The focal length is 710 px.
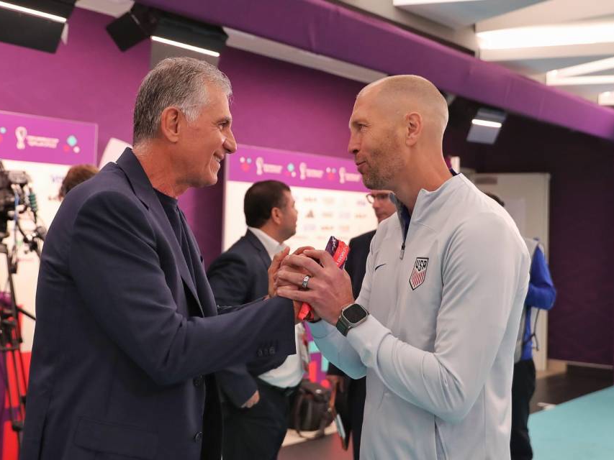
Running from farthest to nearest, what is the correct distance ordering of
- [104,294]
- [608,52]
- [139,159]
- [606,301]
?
[606,301]
[608,52]
[139,159]
[104,294]

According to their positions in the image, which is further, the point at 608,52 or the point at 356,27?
the point at 608,52

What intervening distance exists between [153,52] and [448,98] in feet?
11.6

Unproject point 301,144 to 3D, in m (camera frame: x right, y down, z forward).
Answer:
(-0.05, -0.91, 7.52)

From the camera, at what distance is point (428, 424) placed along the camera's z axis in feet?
5.52

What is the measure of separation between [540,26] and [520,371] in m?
2.76

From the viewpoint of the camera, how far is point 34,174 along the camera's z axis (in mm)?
5089

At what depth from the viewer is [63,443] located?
144 cm

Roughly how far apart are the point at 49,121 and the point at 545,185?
23.7 ft

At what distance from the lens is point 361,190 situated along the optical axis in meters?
7.93

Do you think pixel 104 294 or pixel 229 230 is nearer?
pixel 104 294

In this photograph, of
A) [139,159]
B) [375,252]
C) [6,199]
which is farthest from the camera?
[6,199]

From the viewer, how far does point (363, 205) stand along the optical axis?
310 inches

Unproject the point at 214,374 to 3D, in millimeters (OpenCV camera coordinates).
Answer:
(-231, 359, 1773)

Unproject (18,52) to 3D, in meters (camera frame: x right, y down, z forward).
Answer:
(-2.11, -1.30, 5.20)

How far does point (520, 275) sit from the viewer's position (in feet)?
5.62

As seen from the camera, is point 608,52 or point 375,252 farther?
point 608,52

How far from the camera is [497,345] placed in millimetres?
1604

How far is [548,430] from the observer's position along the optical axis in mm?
6421

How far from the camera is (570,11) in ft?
16.8

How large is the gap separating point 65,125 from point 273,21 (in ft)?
6.74

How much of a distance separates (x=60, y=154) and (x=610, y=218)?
765cm

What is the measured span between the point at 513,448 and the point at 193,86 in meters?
3.36
